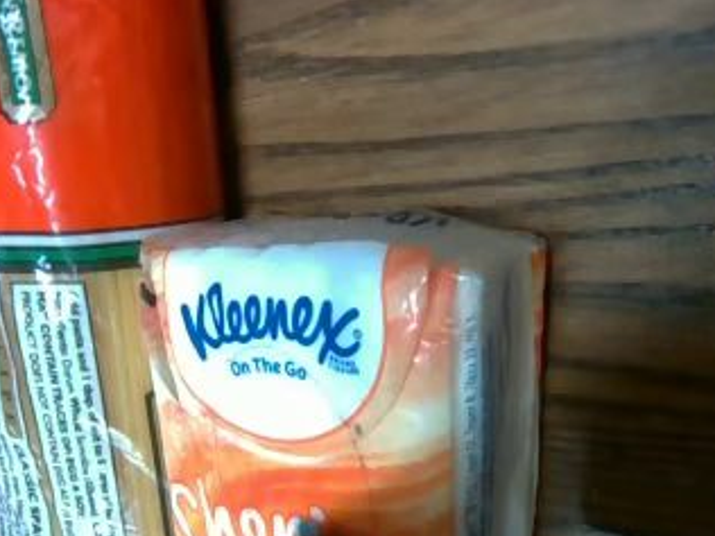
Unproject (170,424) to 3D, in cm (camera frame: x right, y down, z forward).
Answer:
(-2.6, 2.2, 10.3)

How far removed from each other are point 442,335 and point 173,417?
0.043 metres

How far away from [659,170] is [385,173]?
4.0 cm

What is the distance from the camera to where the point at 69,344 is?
0.373ft

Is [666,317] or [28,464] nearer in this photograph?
[666,317]

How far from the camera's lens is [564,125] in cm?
9.3

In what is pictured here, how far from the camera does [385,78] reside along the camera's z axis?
0.107m

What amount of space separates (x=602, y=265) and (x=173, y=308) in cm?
5.6

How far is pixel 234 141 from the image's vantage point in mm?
126

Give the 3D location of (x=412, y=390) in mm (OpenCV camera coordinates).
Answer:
(6, 14, 83)

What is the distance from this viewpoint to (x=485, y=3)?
3.80 inches

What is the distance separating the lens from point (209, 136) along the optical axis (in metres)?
0.120

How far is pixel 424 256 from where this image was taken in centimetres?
8.1

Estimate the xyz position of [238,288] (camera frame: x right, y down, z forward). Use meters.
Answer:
(-0.014, 0.003, 0.090)

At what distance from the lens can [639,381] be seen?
94 millimetres

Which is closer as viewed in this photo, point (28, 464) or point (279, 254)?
point (279, 254)

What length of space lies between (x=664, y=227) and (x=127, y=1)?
79mm

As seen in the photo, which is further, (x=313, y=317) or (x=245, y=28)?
(x=245, y=28)

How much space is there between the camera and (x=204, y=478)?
0.101m

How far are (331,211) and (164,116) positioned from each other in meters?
0.028

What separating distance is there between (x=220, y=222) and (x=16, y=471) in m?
0.054
